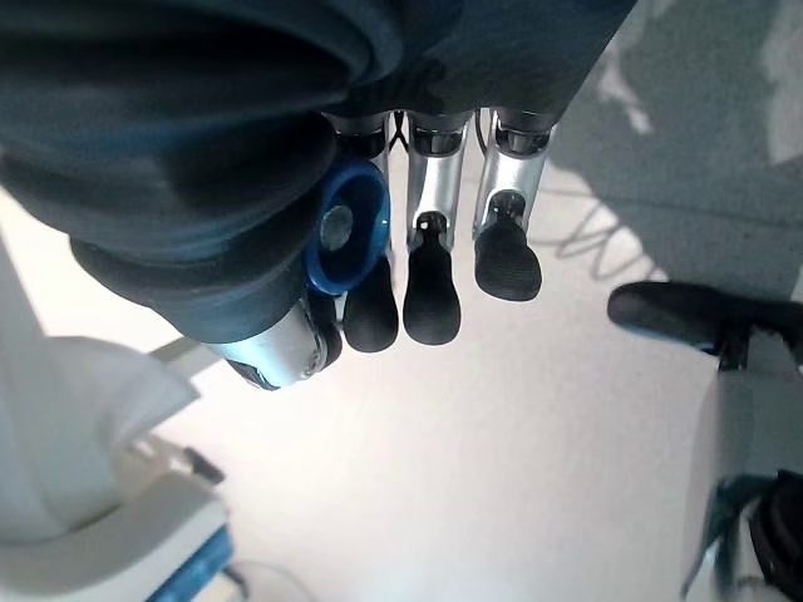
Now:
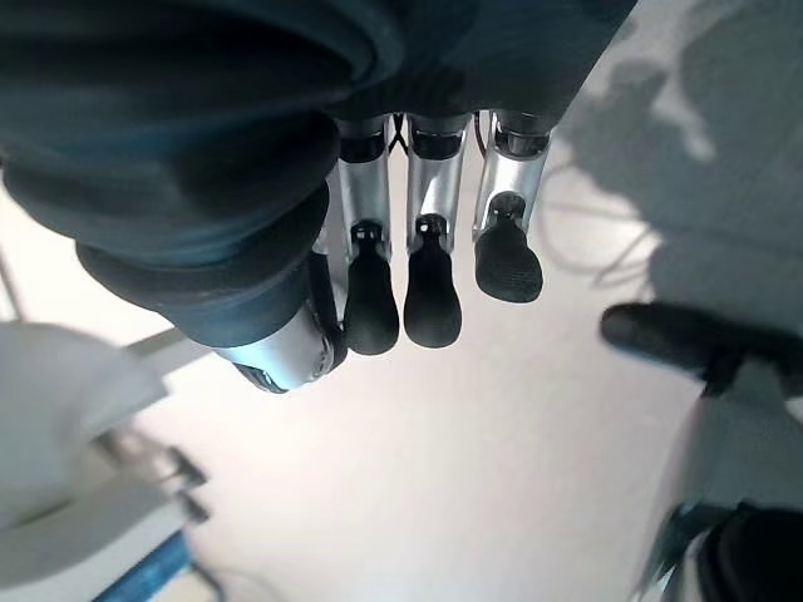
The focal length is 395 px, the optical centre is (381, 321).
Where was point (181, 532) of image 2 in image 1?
[225, 526]
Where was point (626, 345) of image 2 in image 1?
[635, 326]
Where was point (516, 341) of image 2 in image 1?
[525, 327]
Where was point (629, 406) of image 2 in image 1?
[638, 384]
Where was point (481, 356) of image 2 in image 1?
[491, 344]
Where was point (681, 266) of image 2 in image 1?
[685, 245]
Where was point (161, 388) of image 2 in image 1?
[191, 391]
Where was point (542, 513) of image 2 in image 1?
[557, 491]
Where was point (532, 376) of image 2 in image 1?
[542, 360]
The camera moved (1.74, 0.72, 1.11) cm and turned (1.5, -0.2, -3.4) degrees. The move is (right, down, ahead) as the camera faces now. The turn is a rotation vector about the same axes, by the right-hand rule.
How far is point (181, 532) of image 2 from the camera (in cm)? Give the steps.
In image 1: (225, 526)
Lens distortion: small
With the camera's turn undone = (225, 526) rotated by (-1.5, 0.2, 3.4) degrees = (212, 529)
Parallax in x = 212 - 181 = 31 px
Pixels from centre = 212 - 381 = -169 px
Depth = (focal length · move right - pixels from centre · move ahead) / parallax = (395 · 1.74 - (-169) · 1.11) / 31 = (687.3 - (-187.59)) / 31 = 874.89 / 31 = 28.2 cm
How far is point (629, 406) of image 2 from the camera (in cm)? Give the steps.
In image 1: (638, 384)
Lens distortion: small
With the camera's turn undone = (638, 384) rotated by (-1.5, 0.2, 3.4) degrees = (637, 410)
Parallax in x = 637 - 629 = 8 px, too small to triangulate
Estimated depth ≈ 51.9 cm
